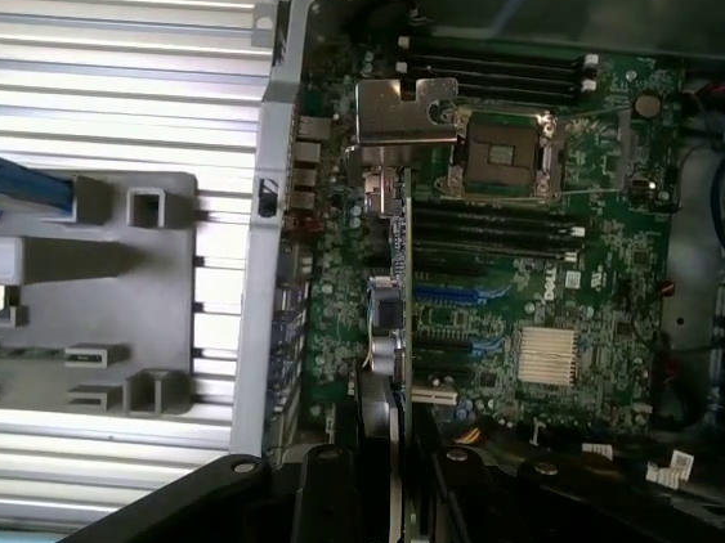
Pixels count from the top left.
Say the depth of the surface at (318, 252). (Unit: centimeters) Estimated at 41.1 cm.
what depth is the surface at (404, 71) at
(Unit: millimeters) I'd estimate 391 mm.
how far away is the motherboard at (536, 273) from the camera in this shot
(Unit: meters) The motherboard at (536, 273) sits about 0.414 m away.
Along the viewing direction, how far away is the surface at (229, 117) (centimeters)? It's 43.0 cm away.
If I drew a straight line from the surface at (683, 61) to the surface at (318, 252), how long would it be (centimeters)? I get 32.9 cm.
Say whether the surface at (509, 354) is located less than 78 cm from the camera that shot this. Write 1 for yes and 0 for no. 1
